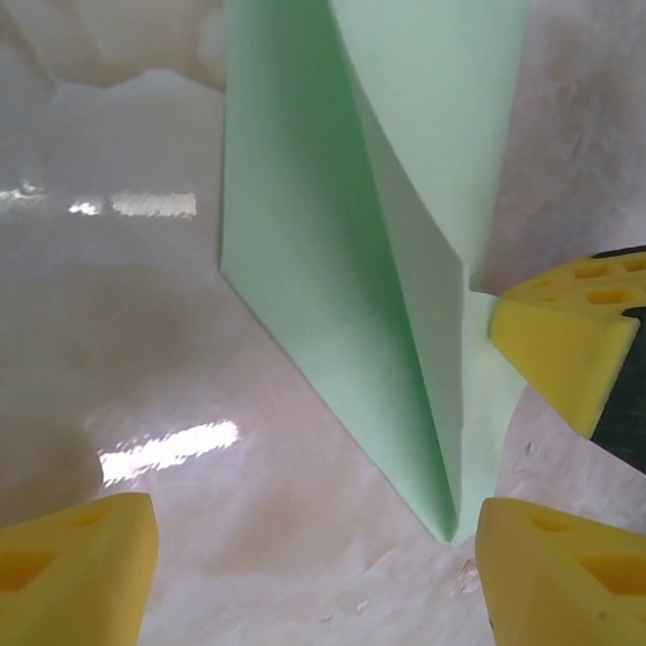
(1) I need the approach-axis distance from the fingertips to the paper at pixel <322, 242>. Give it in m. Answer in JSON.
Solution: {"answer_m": 0.050}
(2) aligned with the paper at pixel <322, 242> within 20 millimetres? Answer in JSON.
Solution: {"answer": false}
